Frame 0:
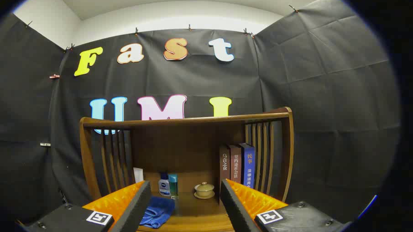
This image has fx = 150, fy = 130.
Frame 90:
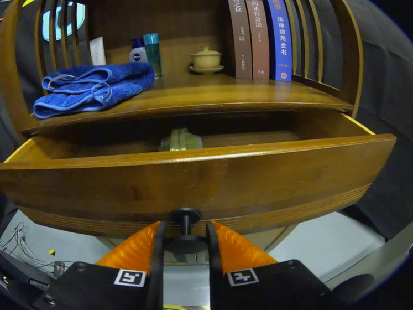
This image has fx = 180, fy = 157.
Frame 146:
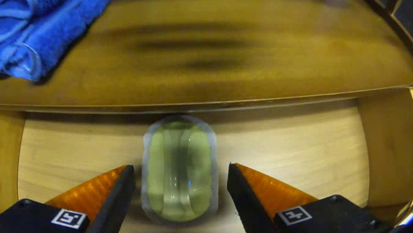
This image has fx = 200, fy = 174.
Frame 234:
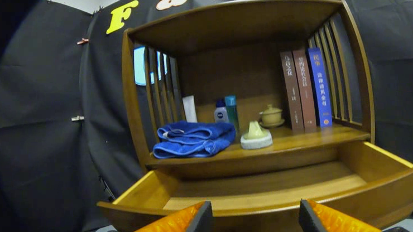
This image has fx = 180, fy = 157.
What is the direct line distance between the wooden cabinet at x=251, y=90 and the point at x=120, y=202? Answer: 59.6 centimetres
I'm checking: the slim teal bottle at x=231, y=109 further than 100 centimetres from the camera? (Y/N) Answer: N
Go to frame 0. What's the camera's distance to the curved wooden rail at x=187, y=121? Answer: 32.1 centimetres
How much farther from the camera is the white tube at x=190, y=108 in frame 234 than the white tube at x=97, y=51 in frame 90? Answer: 33.4 centimetres
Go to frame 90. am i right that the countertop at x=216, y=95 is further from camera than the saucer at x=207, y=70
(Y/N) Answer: N
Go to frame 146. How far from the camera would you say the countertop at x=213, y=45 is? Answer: 11.9 centimetres
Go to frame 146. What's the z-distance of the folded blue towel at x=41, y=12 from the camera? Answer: 8.4 centimetres
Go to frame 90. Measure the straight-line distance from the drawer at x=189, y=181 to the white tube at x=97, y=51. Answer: 46.7 centimetres
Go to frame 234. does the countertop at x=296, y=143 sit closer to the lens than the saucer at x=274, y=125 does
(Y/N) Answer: Y
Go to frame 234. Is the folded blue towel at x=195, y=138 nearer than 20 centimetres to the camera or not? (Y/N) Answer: N
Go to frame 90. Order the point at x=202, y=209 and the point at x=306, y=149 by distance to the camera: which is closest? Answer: the point at x=306, y=149
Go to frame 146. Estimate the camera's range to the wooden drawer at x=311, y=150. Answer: 21.3 centimetres
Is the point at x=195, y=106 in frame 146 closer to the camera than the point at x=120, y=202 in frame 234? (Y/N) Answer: Y
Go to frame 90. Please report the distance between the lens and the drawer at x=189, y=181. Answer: 12.2 centimetres
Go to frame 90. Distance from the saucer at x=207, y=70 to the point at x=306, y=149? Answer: 35.8 centimetres
